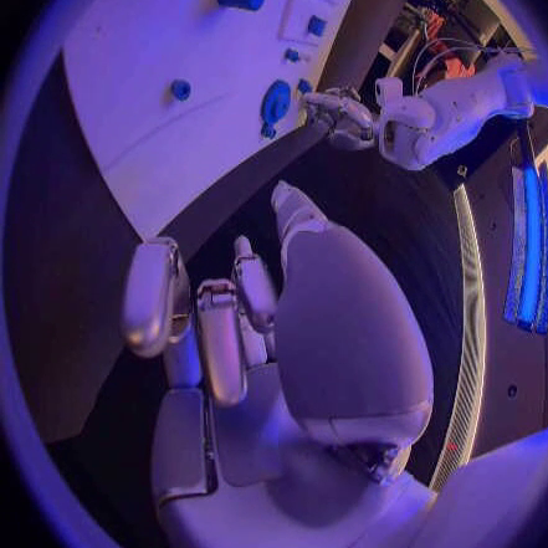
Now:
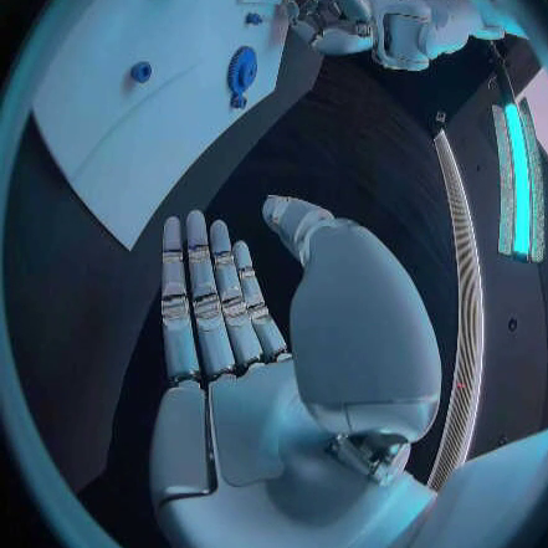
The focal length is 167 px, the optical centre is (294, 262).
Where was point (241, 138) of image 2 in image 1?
[266, 165]
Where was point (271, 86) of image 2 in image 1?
[300, 122]
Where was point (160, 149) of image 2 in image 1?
[190, 162]
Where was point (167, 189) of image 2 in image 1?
[191, 199]
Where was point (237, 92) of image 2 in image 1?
[268, 122]
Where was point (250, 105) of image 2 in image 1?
[278, 135]
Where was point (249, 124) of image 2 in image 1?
[275, 153]
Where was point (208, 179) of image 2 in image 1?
[230, 197]
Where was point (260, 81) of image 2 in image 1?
[291, 115]
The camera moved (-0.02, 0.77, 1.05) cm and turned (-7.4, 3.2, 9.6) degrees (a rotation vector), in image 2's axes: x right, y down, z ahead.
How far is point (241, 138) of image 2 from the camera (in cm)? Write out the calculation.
In image 1: (266, 165)
Lens distortion: too large to triangulate
Estimated depth ≈ 32.1 cm
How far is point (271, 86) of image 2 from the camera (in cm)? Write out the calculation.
In image 1: (300, 122)
Lens distortion: too large to triangulate
Estimated depth ≈ 29.8 cm
